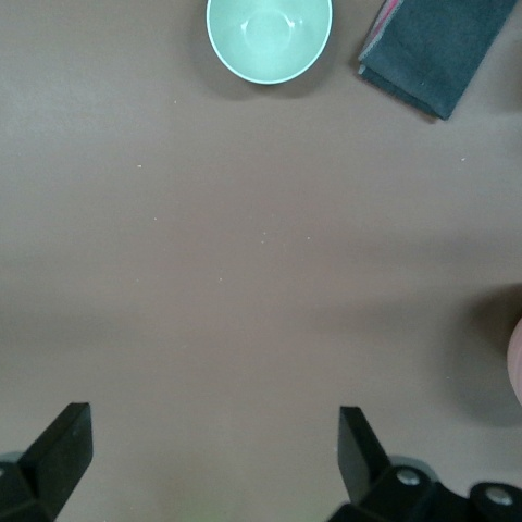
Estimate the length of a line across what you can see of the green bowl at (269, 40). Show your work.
Actual span ≈ 11.3 cm
Edges: (211, 41), (326, 41)
Apparent span = 326 − 211 = 115 px
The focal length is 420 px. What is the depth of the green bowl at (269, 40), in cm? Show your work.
Depth = focal length × actual span ÷ apparent span = 420 × 11.3 ÷ 115 = 41.3 cm
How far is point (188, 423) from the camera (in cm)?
56.7
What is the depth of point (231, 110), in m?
0.469
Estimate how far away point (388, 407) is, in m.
0.552
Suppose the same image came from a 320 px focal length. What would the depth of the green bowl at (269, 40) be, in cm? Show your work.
Depth = focal length × actual span ÷ apparent span = 320 × 11.3 ÷ 115 = 31.4 cm
